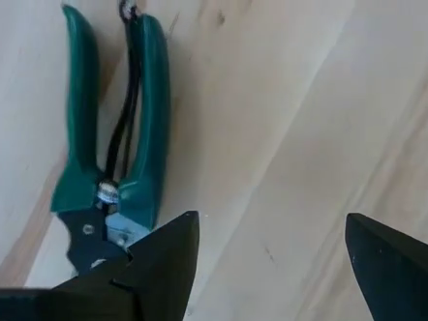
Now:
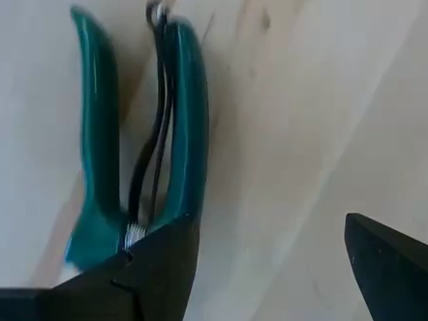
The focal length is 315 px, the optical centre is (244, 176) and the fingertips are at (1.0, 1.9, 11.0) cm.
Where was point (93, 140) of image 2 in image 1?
[76, 115]
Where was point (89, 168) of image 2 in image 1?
[72, 138]
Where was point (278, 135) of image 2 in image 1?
[230, 114]
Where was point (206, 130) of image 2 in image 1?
[168, 110]
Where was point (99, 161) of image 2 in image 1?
[80, 133]
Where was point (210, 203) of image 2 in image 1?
[173, 168]
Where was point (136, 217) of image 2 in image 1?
[111, 177]
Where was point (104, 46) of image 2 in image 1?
[87, 36]
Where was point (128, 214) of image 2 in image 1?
[104, 172]
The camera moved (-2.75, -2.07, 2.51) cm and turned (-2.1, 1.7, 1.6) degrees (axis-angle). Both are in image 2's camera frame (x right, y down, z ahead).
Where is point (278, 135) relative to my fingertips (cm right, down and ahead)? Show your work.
Match in image 1: (230, 114)
Lens distortion: small
With the camera's turn undone = (230, 114) rotated by (2.1, -1.7, -1.6) degrees = (219, 102)
Shift in x = 219 - 278 = -59 px
Pixels from centre = 219 - 244 = -25 px
Depth = (focal length * move right - pixels from centre * move ahead) / shift = (315 * (-2.75) - (-25) * 2.51) / (-59) = (-866.25 - (-62.75)) / (-59) = -803.5 / (-59) = 13.6 cm
Right of the camera = (x - centre x) * depth / focal length = (278 - 244) * 13.6 / 315 = 1.5 cm
Down from the camera = (y - centre y) * depth / focal length = (135 - 176) * 13.6 / 315 = -1.8 cm
From the fingertips = (right, down, depth) - fingertips = (1.5, -1.8, 13.6) - (1.0, 1.9, 11.0) = (0.5, -3.7, 2.6) cm
Would closing now pinch that exact spot? no
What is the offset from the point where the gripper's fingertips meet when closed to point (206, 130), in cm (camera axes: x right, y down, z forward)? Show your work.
Match in image 1: (168, 110)
Lens distortion: small
With the camera's turn undone = (168, 110) rotated by (2.1, -1.7, -1.6) degrees = (155, 100)
Shift in x = 155 - 206 = -51 px
Pixels from centre = 155 - 244 = -89 px
Depth = (focal length * move right - pixels from centre * move ahead) / shift = (315 * (-2.75) - (-89) * 2.51) / (-51) = (-866.25 - (-223.39)) / (-51) = -642.86 / (-51) = 12.6 cm
Right of the camera = (x - centre x) * depth / focal length = (206 - 244) * 12.6 / 315 = -1.5 cm
Down from the camera = (y - centre y) * depth / focal length = (130 - 176) * 12.6 / 315 = -1.8 cm
From the fingertips = (right, down, depth) - fingertips = (-1.5, -1.8, 12.6) - (1.0, 1.9, 11.0) = (-2.5, -3.7, 1.6) cm
Would closing now pinch that exact spot? no
